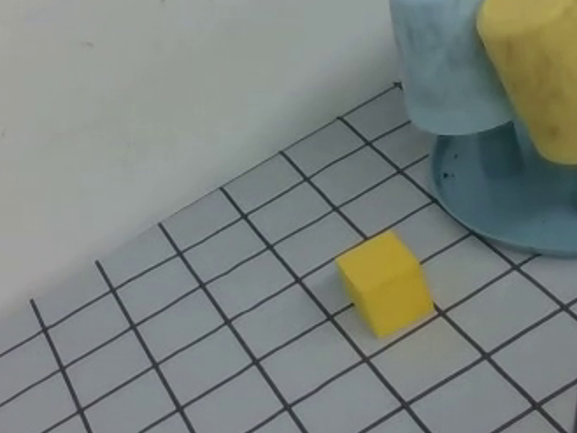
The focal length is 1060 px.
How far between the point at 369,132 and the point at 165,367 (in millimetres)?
240

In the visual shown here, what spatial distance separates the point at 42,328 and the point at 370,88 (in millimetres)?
300

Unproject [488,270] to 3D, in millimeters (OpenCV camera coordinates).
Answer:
(118, 32, 639)

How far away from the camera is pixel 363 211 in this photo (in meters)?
0.72

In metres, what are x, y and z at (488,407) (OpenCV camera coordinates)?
(0.103, 0.098, 0.563)

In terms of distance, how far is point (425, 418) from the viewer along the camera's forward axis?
0.57 meters

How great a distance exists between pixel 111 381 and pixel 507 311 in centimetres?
24.3

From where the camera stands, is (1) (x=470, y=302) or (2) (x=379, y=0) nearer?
(1) (x=470, y=302)

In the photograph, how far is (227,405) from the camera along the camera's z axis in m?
0.62

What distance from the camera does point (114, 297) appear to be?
72.6 cm

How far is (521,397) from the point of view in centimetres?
56.2

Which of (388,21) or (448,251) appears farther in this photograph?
(388,21)

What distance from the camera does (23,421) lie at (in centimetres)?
66.1

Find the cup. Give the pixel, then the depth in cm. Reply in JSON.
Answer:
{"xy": [572, 63], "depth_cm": 53.4}

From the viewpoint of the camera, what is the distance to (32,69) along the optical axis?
2.198ft

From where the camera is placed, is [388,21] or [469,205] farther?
[388,21]

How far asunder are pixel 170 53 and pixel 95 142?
0.08 m

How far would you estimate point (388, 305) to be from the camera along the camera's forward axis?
0.61 meters
